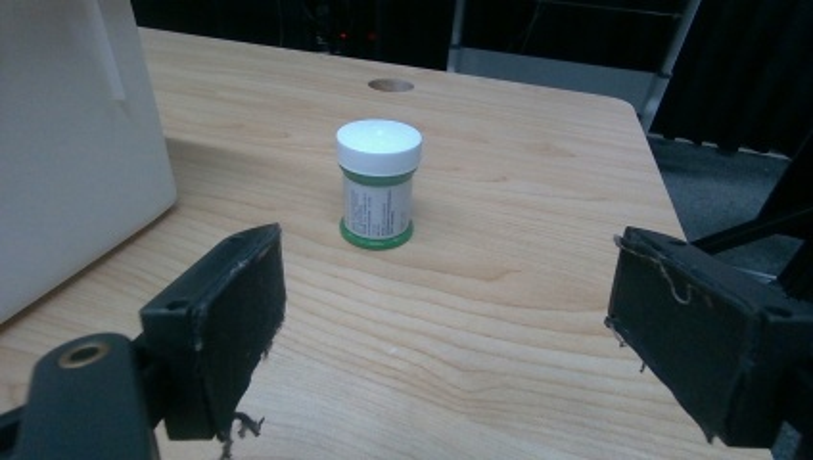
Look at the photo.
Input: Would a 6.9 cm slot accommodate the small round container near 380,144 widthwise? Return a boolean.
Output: true
